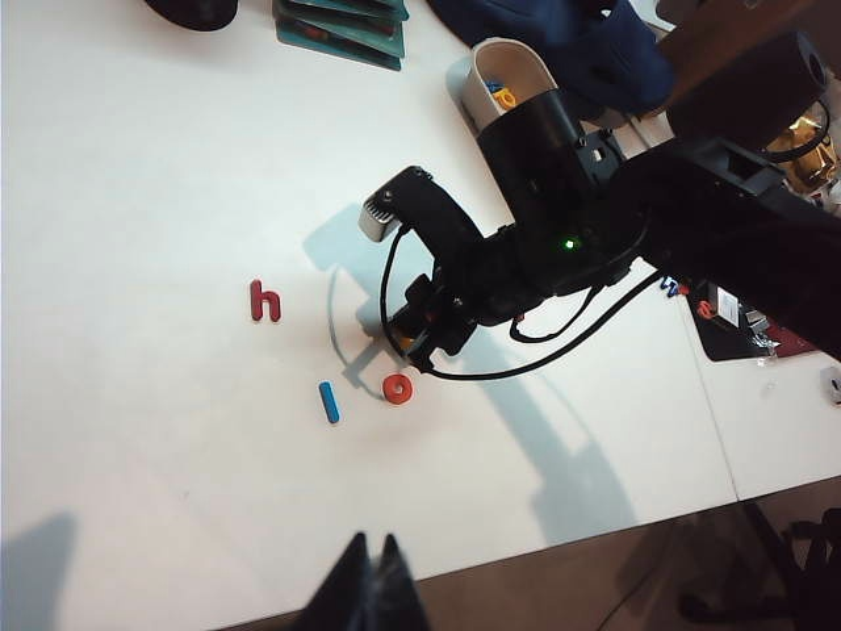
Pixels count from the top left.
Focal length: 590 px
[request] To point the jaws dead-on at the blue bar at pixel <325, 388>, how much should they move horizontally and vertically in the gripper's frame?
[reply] It's 7.5 centimeters left and 18.8 centimeters down.
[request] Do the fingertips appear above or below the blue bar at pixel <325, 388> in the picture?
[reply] The fingertips appear below the blue bar at pixel <325, 388> in the picture.
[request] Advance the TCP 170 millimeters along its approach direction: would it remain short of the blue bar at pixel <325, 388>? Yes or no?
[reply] yes
